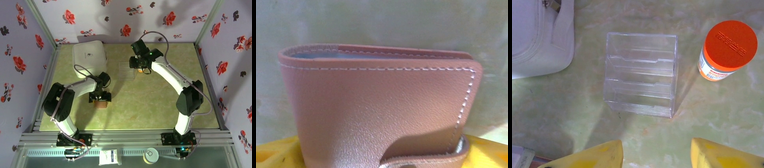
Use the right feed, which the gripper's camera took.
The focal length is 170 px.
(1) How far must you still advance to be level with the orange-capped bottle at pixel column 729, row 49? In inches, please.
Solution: Still 4.0 in.
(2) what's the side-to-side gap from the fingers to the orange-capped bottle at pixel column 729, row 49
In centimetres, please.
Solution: For the orange-capped bottle at pixel column 729, row 49: 7.6 cm right.
